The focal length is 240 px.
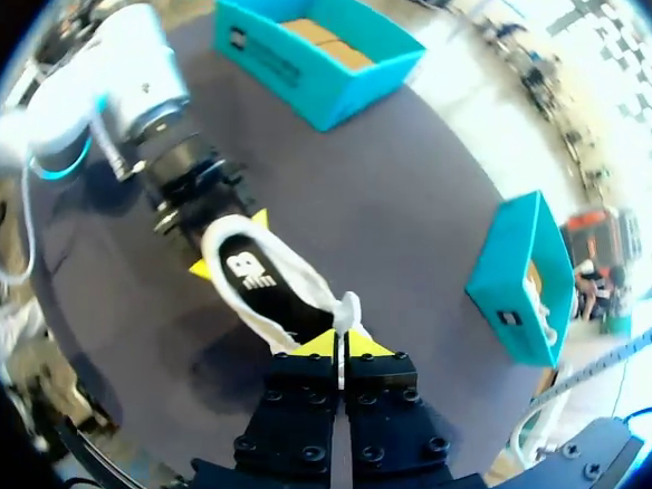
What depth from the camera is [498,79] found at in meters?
1.100

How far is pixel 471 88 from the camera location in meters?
1.329

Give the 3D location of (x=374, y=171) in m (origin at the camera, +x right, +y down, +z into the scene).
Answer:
(0.085, -0.131, 0.399)

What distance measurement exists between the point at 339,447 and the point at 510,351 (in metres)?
0.484

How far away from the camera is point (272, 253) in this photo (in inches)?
10.45

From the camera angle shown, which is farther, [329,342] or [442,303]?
[442,303]

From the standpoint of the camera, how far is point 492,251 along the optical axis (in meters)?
0.413

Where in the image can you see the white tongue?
(344, 310)

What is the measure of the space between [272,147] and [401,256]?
0.279 metres

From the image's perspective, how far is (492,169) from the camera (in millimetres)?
1826

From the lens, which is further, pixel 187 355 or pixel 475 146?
pixel 475 146

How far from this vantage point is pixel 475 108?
57.85 inches

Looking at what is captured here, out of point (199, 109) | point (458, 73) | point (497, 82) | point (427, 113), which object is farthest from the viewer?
point (458, 73)

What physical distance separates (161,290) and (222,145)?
23.7 centimetres

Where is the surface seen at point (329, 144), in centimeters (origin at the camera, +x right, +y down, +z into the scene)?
(0.5, -17.3, 38.3)

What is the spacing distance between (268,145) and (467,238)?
435 mm

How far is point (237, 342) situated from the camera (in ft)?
0.940

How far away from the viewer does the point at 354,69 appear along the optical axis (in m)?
0.439
